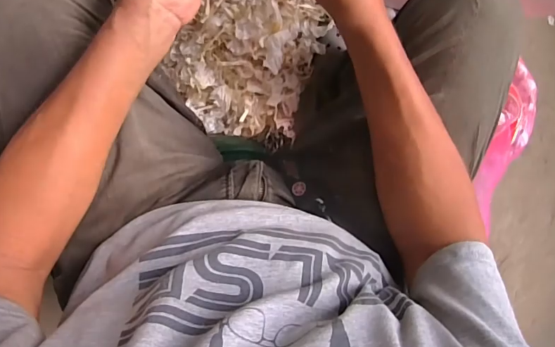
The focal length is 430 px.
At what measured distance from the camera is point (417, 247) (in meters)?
0.373

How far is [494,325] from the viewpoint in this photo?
10.59 inches

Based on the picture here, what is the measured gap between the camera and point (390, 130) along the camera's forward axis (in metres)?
0.355

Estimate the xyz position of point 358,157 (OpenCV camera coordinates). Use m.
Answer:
(0.083, -0.016, 0.432)

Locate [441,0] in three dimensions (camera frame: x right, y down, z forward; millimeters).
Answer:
(178, -173, 401)

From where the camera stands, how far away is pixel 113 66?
0.985 feet

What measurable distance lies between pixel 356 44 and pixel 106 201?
0.834 feet

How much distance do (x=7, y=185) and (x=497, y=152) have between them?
70.1cm

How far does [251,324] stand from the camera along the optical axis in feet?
0.844

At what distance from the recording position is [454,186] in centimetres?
35.3

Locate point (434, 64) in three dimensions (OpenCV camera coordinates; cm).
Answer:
(15.9, -10.3, 39.6)

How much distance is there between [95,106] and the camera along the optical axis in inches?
11.92

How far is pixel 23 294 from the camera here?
0.905ft

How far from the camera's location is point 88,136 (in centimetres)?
30.5
